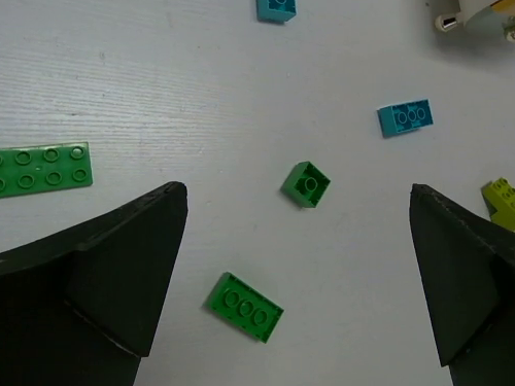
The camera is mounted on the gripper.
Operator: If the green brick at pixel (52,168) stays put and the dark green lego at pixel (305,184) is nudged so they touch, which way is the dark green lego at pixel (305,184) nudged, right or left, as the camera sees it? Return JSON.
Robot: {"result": "left"}
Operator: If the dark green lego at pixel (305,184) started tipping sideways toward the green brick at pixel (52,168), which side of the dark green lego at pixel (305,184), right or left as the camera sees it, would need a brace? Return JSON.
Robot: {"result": "left"}
